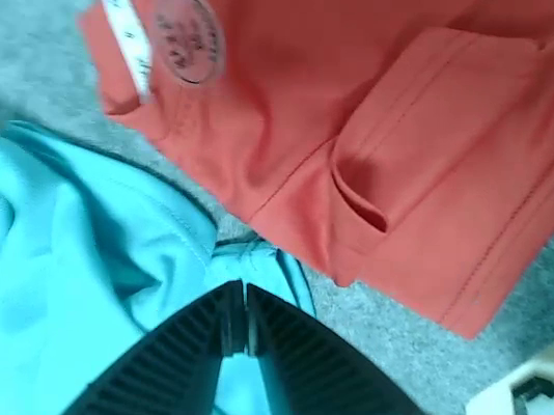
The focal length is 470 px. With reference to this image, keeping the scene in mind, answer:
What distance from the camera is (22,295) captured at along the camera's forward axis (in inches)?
8.11

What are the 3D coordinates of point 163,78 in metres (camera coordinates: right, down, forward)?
(-0.043, -0.049, 0.179)

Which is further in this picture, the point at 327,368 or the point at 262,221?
the point at 262,221

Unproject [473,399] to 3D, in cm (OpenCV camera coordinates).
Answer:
(9.3, 9.1, 22.3)

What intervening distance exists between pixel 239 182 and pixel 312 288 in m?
0.064

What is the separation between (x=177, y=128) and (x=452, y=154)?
11.3 centimetres

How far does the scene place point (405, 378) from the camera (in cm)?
22.6

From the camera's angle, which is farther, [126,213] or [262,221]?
[126,213]

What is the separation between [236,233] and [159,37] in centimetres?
9.1

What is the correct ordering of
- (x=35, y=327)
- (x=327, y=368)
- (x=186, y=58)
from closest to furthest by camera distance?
1. (x=327, y=368)
2. (x=186, y=58)
3. (x=35, y=327)

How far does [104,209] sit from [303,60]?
4.46 inches

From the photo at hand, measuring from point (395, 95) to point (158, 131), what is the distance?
95mm

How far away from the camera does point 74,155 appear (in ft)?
0.699

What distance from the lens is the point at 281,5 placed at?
0.185 meters

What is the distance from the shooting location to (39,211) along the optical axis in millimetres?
201

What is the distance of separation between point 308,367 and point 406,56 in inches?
5.25

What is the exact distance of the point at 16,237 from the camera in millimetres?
198

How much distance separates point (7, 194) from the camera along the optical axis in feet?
0.652

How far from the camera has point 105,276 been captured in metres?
0.210

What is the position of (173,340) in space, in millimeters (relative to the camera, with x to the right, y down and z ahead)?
(-23, 30, 104)

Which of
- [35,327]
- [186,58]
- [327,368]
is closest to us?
[327,368]

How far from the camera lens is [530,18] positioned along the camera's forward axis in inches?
7.04

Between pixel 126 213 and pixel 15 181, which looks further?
pixel 126 213
